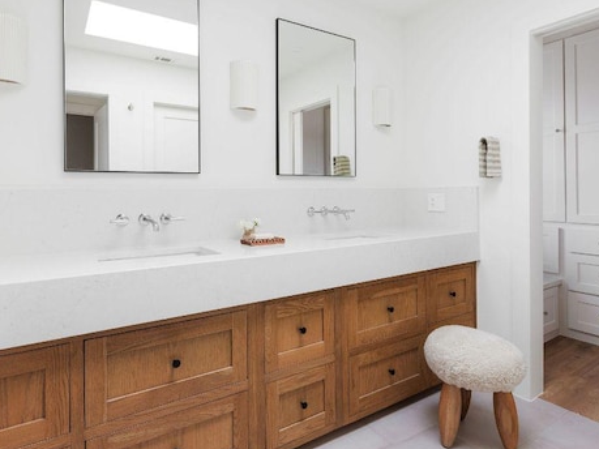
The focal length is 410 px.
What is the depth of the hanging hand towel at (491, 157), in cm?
223.6
